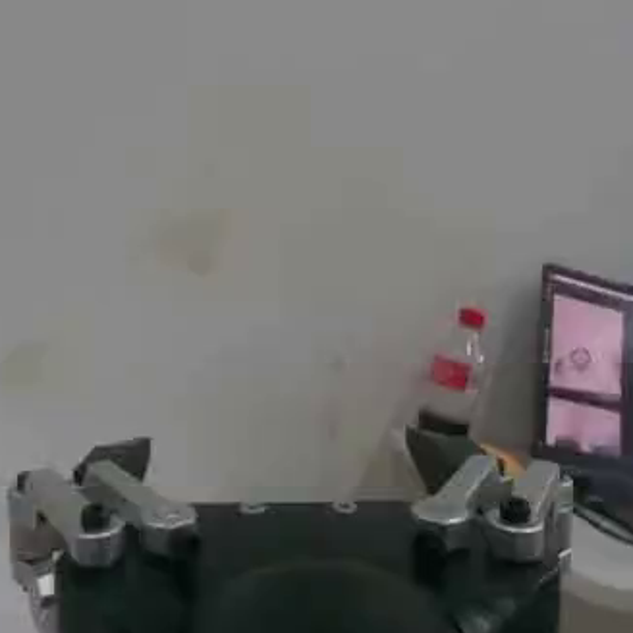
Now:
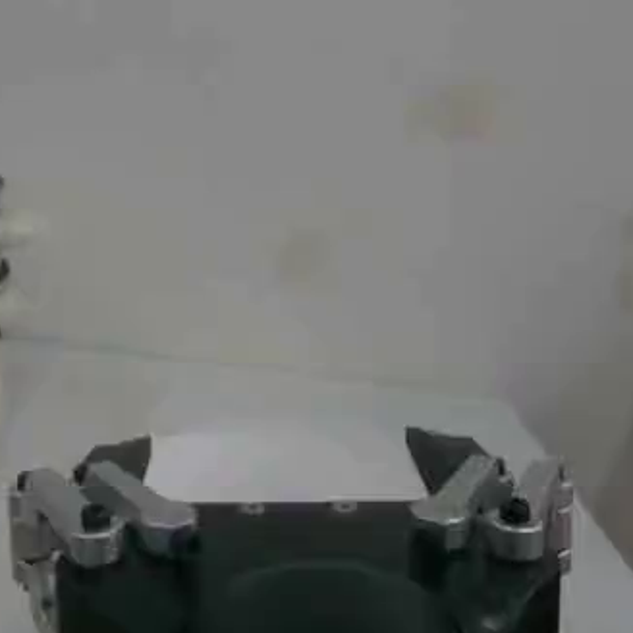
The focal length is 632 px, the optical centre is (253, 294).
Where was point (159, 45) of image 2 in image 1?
out of view
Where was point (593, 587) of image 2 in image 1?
out of view
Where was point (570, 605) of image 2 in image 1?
out of view
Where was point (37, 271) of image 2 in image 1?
out of view
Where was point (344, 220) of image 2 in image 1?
[71, 331]
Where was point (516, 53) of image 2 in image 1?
[245, 199]
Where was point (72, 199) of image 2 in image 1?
out of view
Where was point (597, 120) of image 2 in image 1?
[310, 268]
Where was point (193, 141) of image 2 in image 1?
out of view
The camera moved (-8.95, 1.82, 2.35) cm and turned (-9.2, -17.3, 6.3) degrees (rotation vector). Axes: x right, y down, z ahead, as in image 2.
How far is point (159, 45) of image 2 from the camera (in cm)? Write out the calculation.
Same point in image 1: out of view, so can't triangulate
Depth: about 68.9 cm
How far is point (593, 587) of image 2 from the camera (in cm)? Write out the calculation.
Same point in image 1: out of view, so can't triangulate
Depth: about 42.6 cm
